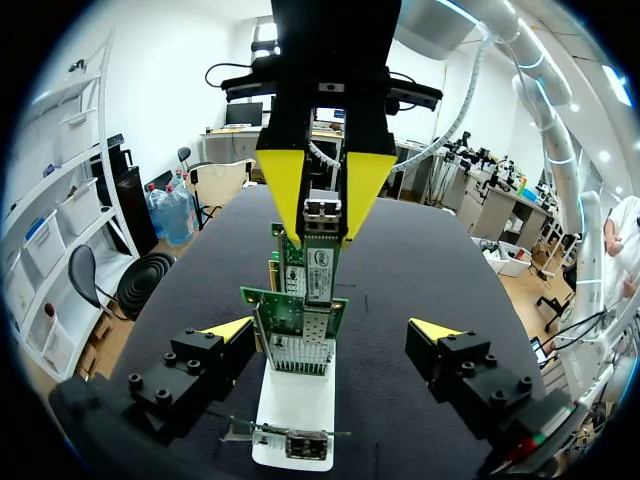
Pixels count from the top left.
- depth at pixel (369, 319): 28.5 centimetres.
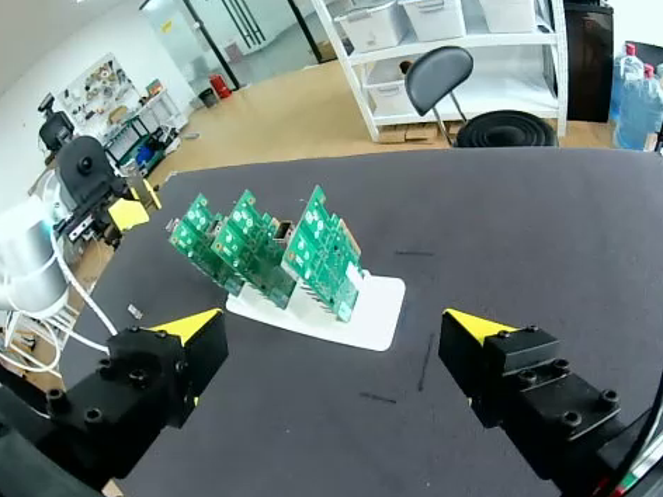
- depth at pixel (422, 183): 37.5 centimetres.
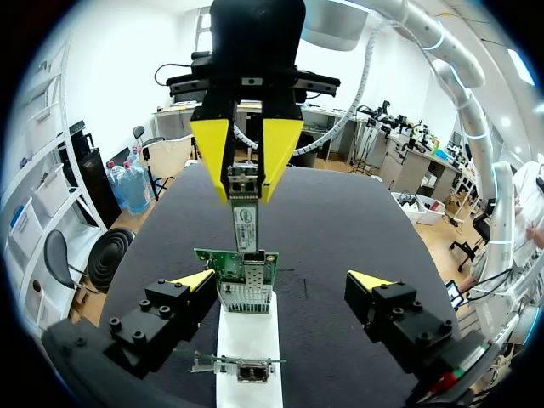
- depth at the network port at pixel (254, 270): 13.3 centimetres.
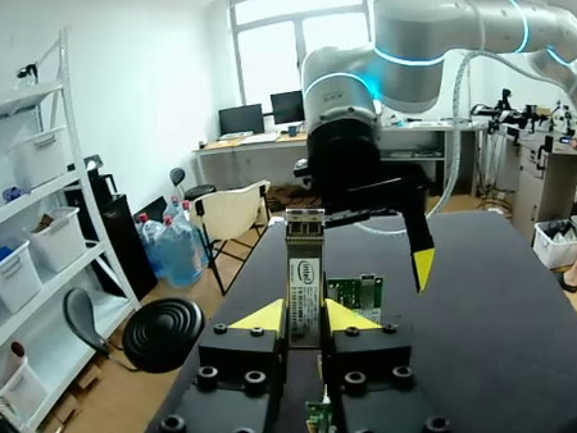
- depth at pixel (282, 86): 300.4 centimetres.
